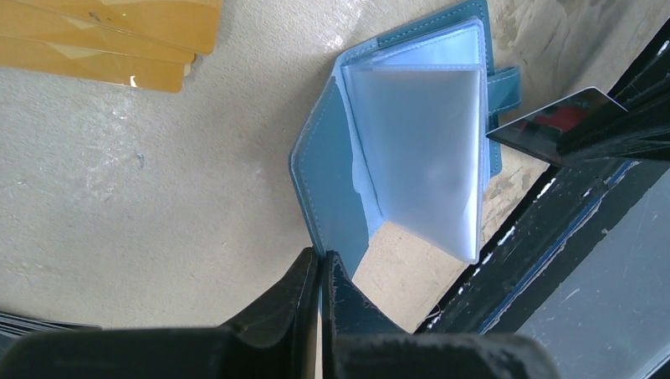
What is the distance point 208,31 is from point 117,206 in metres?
0.090

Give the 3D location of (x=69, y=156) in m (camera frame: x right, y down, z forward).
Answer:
(-0.109, -0.014, 0.148)

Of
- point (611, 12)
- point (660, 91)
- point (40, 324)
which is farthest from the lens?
point (611, 12)

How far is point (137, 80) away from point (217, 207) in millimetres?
70

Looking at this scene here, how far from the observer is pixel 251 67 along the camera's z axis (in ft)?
0.513

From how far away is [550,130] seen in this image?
195 mm

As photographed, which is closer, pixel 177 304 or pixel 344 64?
pixel 344 64

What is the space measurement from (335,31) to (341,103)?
0.032 metres

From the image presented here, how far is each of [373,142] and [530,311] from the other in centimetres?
27.4

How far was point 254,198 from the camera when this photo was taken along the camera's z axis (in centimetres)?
18.7

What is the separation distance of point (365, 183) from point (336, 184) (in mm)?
42

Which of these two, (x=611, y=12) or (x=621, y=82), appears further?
(x=621, y=82)

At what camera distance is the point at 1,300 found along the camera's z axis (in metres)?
0.167

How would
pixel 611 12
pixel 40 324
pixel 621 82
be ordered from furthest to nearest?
pixel 621 82
pixel 611 12
pixel 40 324

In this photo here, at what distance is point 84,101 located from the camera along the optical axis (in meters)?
0.141

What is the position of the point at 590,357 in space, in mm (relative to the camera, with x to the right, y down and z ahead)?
(332, 218, 451)

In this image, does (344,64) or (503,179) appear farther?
(503,179)

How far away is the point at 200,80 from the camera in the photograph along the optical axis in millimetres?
152

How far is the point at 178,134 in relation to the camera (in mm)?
159

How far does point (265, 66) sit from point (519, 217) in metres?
0.217

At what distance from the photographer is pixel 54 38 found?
0.120 meters

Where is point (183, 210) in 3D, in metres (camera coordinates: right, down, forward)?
(-0.074, 0.010, 0.177)

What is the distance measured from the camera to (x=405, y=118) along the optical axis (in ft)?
0.504
